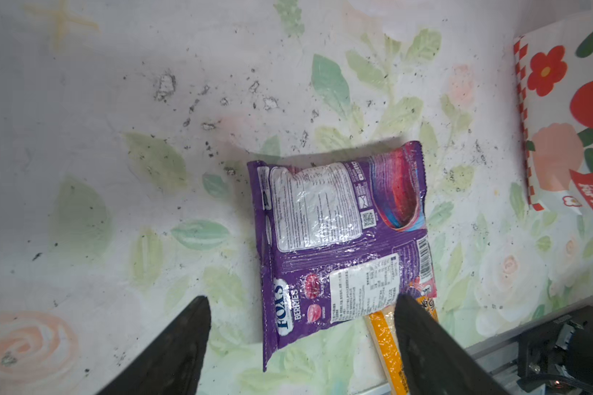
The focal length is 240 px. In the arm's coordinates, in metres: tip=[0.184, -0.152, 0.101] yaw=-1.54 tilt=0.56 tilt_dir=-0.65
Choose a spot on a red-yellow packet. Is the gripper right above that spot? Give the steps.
Red-yellow packet: pixel (379, 320)
Going straight down, the gripper lands at: (266, 250)
Error right in the picture ≈ 0.101 m
Error up in the picture ≈ -0.075 m
Picture right, in the arm's axes = (cos(yaw), sin(yaw)) = (cos(-1.54), sin(-1.54)) = (0.031, -1.000)
Picture up, in the arm's axes = (-sin(yaw), cos(yaw)) = (1.000, 0.031)
Move = error right × picture right + error up × picture up = 0.101 × (0.031, -1.000) + (-0.075) × (1.000, 0.031) = (-0.072, -0.103) m
Target = tip + move = (0.184, -0.152) + (-0.072, -0.103) = (0.112, -0.255) m
Length of the move = √((-0.072)² + (-0.103)²) = 0.126 m
Lined up (within 0.02 m)? 0.126 ≥ 0.02, so no
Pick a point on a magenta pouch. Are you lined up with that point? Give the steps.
Magenta pouch: pixel (343, 244)
Going straight down, the gripper lands at: (266, 250)
Error right in the picture ≈ 0.053 m
Error up in the picture ≈ -0.001 m
Picture right, in the arm's axes = (cos(yaw), sin(yaw)) = (cos(-1.54), sin(-1.54)) = (0.031, -1.000)
Picture up, in the arm's axes = (-sin(yaw), cos(yaw)) = (1.000, 0.031)
Move = error right × picture right + error up × picture up = 0.053 × (0.031, -1.000) + (-0.001) × (1.000, 0.031) = (0.001, -0.053) m
Target = tip + move = (0.184, -0.152) + (0.001, -0.053) = (0.185, -0.205) m
Length of the move = √(0.001² + (-0.053)²) = 0.053 m
Lined up (within 0.02 m)? 0.053 ≥ 0.02, so no
